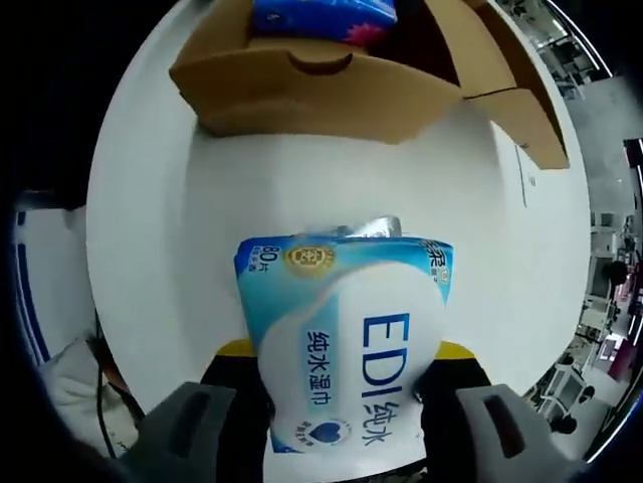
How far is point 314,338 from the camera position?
64mm

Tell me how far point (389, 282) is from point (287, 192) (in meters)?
0.116

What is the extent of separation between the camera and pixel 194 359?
0.149 metres

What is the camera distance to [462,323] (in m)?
0.190

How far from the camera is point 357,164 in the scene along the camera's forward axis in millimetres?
162

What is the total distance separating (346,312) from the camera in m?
0.065

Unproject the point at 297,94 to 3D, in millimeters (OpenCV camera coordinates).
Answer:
(-21, -84, 94)

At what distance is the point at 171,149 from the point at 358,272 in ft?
0.646

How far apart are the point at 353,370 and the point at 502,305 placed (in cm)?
25.1

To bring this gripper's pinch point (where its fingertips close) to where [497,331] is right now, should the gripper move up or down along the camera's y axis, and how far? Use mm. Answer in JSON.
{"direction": "down", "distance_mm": 60}

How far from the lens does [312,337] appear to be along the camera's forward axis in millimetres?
64

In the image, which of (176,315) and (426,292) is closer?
(426,292)

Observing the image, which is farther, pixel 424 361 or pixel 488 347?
pixel 488 347

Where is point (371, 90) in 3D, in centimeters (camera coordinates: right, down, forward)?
(1.9, -8.3, 9.0)

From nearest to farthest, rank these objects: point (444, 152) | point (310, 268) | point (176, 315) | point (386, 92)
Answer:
point (310, 268) → point (386, 92) → point (176, 315) → point (444, 152)

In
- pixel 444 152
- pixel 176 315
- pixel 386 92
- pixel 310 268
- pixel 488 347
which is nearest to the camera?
pixel 310 268

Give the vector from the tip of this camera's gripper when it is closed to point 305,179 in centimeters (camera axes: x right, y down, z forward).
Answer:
(-3.4, -10.6, 2.9)

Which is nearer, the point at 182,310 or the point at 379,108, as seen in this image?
the point at 379,108

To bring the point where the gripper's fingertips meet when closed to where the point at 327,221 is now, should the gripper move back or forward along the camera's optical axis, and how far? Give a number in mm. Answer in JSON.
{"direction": "forward", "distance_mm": 33}

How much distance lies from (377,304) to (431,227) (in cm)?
13.6

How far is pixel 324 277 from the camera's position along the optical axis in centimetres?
6.5

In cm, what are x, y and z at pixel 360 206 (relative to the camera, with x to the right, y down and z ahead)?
(1.9, -3.0, 16.5)

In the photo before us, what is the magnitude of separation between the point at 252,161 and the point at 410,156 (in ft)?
0.442

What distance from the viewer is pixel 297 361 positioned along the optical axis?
64 millimetres

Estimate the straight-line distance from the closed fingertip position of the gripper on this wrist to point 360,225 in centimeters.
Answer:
8.0

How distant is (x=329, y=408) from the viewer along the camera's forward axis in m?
0.066
